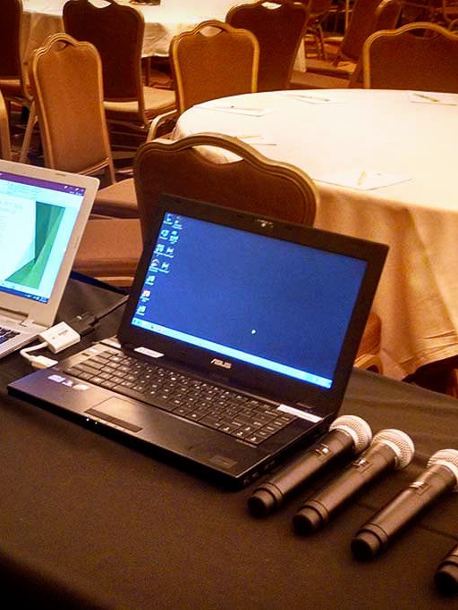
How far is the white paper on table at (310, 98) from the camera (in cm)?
353.9
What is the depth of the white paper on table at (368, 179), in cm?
244.5
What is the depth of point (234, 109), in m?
3.23
